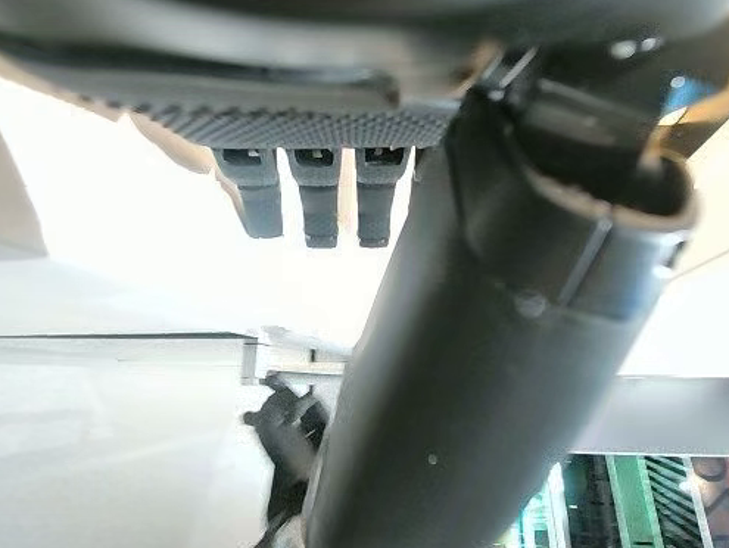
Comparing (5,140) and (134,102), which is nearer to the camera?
(134,102)

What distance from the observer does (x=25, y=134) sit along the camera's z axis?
0.380 ft

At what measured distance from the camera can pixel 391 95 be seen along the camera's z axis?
2.54 inches

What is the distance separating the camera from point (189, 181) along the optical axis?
16.3cm

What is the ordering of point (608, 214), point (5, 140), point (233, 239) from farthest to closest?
1. point (233, 239)
2. point (5, 140)
3. point (608, 214)

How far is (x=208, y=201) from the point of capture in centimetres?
17.8

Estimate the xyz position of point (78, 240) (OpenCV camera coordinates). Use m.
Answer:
(-0.083, -0.009, 0.132)

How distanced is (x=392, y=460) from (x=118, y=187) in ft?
0.306

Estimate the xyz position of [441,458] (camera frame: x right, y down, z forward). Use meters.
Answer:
(0.012, 0.029, 0.070)

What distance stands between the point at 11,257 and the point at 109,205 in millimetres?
31

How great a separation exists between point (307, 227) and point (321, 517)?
10.9 centimetres

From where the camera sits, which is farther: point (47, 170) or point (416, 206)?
point (47, 170)

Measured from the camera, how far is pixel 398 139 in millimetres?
85

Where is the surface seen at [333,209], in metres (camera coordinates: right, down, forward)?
(-0.012, -0.024, 0.168)

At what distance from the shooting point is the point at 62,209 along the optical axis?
11.6 cm

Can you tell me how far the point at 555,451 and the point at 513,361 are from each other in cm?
2.0

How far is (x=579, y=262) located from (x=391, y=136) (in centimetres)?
4.5

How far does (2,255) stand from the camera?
12.2 cm

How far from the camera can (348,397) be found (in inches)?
3.15

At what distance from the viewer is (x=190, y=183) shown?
0.540 feet

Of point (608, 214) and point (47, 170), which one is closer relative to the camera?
point (608, 214)

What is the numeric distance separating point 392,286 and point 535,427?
2.9 centimetres

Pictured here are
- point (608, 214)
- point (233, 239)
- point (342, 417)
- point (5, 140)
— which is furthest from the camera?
point (233, 239)
